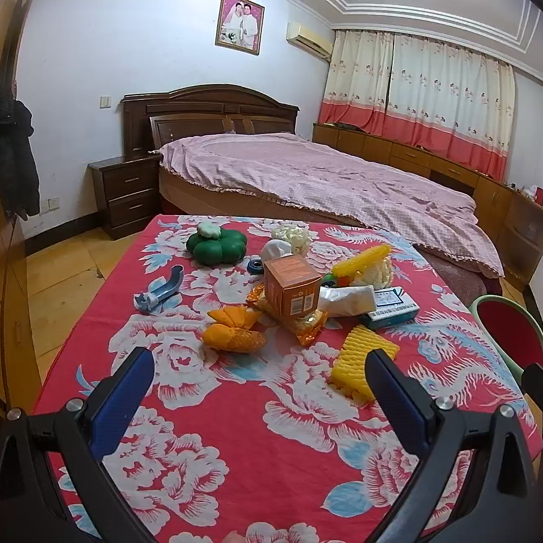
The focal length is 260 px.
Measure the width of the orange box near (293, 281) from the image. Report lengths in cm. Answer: Roughly 5.8 centimeters
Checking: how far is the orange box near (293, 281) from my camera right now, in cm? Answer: Roughly 24.4 centimeters
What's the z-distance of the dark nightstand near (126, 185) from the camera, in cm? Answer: Roughly 142.2 centimeters
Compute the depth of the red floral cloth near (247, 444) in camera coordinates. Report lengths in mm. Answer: Roughly 172 millimeters
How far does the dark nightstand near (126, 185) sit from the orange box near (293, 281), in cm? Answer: Roughly 159.7 centimeters
